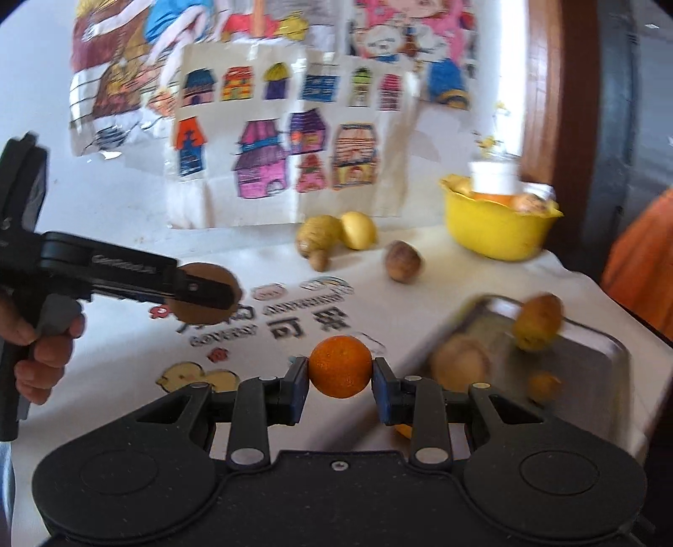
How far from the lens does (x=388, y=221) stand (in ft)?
1.73

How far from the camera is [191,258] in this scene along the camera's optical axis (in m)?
0.41

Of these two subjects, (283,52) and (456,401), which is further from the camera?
(283,52)

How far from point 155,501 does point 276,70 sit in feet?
1.43

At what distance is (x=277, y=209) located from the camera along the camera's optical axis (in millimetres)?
428

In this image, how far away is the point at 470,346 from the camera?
220mm

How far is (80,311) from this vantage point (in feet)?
0.49

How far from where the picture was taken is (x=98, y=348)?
0.24 meters

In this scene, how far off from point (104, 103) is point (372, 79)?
37.4 centimetres

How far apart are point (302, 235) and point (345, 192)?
0.11 meters

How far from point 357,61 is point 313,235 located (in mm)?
265

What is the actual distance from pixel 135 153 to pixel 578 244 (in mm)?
885

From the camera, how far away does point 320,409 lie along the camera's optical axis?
0.22m

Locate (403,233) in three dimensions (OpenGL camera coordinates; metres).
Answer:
(0.107, 0.097, -0.525)

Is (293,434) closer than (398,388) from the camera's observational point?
No

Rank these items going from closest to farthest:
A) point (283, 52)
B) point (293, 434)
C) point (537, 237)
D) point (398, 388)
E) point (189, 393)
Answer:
point (189, 393) < point (398, 388) < point (293, 434) < point (283, 52) < point (537, 237)

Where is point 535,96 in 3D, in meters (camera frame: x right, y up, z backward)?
(0.350, 0.345, -0.402)

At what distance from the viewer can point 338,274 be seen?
39.2 cm

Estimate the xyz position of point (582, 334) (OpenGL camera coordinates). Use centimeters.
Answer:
(26.3, -4.8, -26.4)

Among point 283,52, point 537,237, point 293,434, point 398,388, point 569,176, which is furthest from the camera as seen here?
point 569,176

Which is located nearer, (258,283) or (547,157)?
(258,283)

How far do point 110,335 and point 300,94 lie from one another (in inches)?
14.64

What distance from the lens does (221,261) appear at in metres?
0.41
